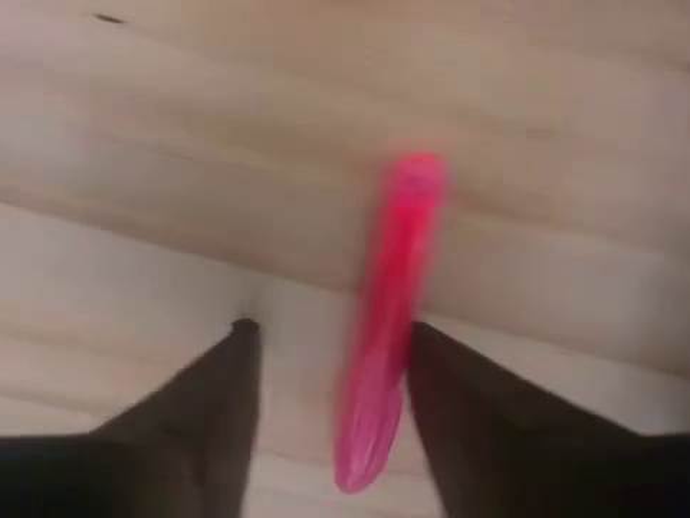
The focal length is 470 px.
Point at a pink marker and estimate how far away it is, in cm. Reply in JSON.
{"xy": [390, 317], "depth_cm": 10.2}
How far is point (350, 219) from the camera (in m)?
0.10
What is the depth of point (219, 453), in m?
0.07
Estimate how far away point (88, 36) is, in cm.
8.1
